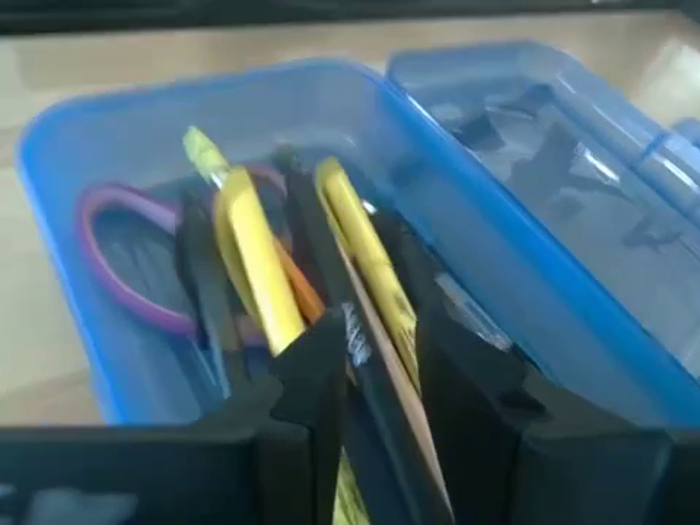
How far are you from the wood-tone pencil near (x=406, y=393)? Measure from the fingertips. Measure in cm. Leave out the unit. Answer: 2.8
